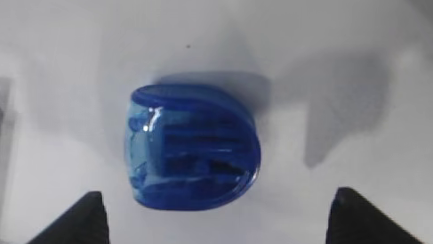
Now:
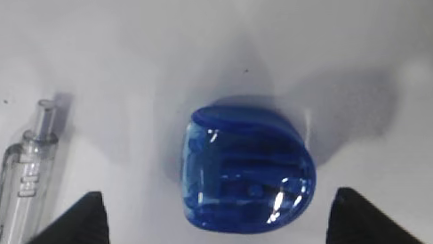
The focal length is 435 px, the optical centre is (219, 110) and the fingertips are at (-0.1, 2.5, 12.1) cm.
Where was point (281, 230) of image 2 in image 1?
[230, 205]
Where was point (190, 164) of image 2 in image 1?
[133, 144]
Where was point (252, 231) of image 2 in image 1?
[201, 207]
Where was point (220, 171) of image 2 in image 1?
[166, 149]
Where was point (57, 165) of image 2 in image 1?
[1, 151]
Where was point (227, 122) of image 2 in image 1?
[169, 99]
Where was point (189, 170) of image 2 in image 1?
[133, 150]
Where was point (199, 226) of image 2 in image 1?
[147, 206]
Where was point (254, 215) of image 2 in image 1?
[203, 191]
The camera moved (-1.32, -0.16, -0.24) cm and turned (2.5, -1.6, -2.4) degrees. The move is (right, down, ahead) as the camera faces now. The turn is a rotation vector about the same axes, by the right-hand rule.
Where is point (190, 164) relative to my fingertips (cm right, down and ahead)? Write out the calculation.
In image 1: (133, 144)
Lens distortion: small
With the camera's turn undone = (133, 144) rotated by (-2.5, 1.6, 2.4) degrees = (143, 160)
Shift in x = 143 - 190 = -47 px
Pixels from centre = 143 - 219 = -76 px
Depth = (focal length * move right - pixels from centre * move ahead) / shift = (435 * (-1.32) - (-76) * (-0.24)) / (-47) = (-574.2 - 18.24) / (-47) = -592.44 / (-47) = 12.6 cm
Right of the camera = (x - centre x) * depth / focal length = (190 - 219) * 12.6 / 435 = -0.8 cm
Down from the camera = (y - centre y) * depth / focal length = (164 - 110) * 12.6 / 435 = 1.6 cm
Offset = (right, down, depth) - fingertips = (-0.8, 1.6, 12.6) - (-0.1, 2.5, 12.1) = (-0.7, -0.9, 0.5) cm
Between the fingers? maybe
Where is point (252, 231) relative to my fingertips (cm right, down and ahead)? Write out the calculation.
In image 1: (201, 207)
Lens distortion: small
With the camera's turn undone = (201, 207) rotated by (-2.5, 1.6, 2.4) degrees = (209, 226)
Shift in x = 209 - 252 = -43 px
Pixels from centre = 209 - 219 = -10 px
Depth = (focal length * move right - pixels from centre * move ahead) / shift = (435 * (-1.32) - (-10) * (-0.24)) / (-43) = (-574.2 - 2.4) / (-43) = -576.6 / (-43) = 13.4 cm
Right of the camera = (x - centre x) * depth / focal length = (252 - 219) * 13.4 / 435 = 1.0 cm
Down from the camera = (y - centre y) * depth / focal length = (231 - 110) * 13.4 / 435 = 3.7 cm
Offset = (right, down, depth) - fingertips = (1.0, 3.7, 13.4) - (-0.1, 2.5, 12.1) = (1.1, 1.2, 1.3) cm
Between the fingers? maybe
